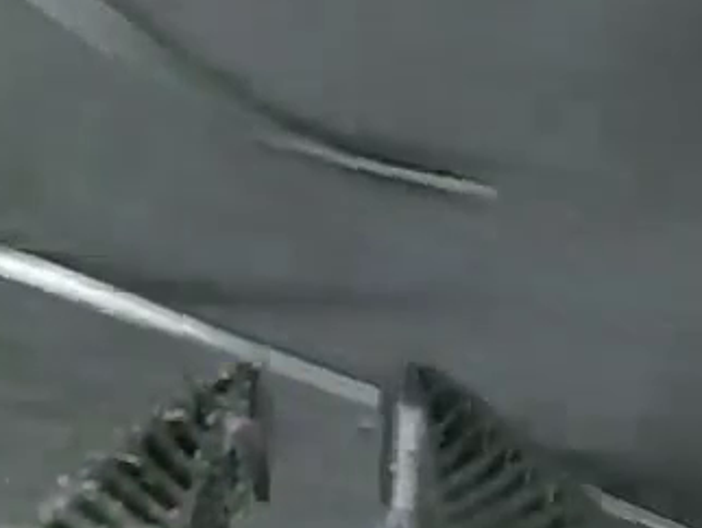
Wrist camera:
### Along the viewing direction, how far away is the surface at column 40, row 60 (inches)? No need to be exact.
8 in.

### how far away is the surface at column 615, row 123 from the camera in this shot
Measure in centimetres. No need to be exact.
20 cm.

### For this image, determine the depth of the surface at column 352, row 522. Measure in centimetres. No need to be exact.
23 cm.

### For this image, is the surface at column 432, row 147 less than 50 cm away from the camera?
Yes.

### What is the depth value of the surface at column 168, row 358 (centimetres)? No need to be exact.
22 cm.

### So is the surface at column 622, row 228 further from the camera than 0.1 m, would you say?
Yes.

